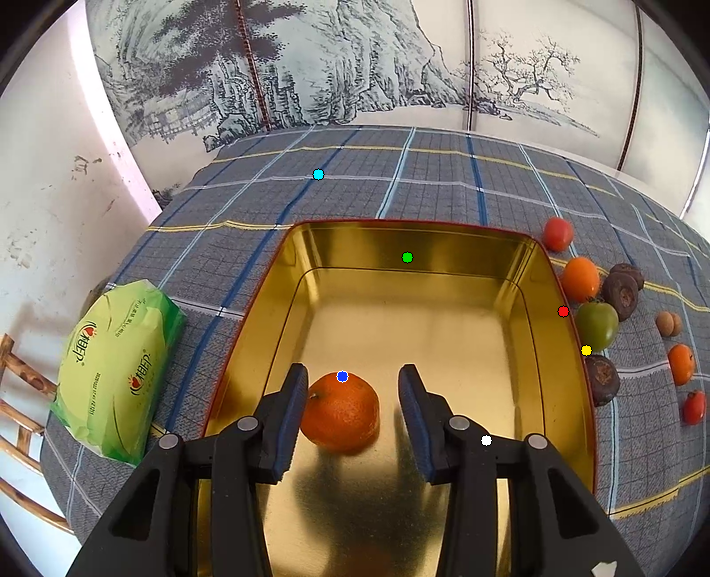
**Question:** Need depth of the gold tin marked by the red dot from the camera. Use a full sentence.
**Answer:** Looking through the camera, the gold tin marked by the red dot is about 12.2 cm away.

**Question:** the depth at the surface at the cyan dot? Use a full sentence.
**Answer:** Looking through the camera, the surface at the cyan dot is about 33.5 cm away.

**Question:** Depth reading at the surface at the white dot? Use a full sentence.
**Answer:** The surface at the white dot appears at a camera distance of 6.3 cm.

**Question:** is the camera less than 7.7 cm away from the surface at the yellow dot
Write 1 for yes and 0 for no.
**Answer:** 0

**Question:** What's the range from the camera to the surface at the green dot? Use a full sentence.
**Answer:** From where the picture was taken, the surface at the green dot is about 19.6 cm away.

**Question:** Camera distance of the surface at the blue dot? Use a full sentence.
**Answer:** The distance between the camera and the surface at the blue dot comes out to 13.1 cm.

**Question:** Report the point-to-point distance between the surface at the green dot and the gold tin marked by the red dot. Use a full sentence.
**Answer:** A straight line from the surface at the green dot to the gold tin marked by the red dot would be 11.6 cm long.

